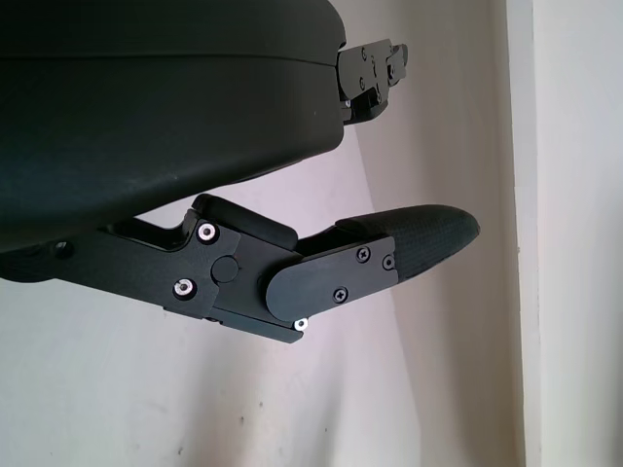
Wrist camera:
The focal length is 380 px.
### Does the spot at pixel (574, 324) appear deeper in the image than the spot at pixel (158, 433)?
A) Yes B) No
A) Yes

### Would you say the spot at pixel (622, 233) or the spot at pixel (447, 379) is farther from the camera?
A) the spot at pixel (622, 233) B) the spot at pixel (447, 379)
B) the spot at pixel (447, 379)

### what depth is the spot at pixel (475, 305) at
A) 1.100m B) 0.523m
B) 0.523m

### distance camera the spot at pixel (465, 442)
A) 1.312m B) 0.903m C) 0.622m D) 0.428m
C) 0.622m

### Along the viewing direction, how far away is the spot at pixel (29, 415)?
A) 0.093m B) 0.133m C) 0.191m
B) 0.133m

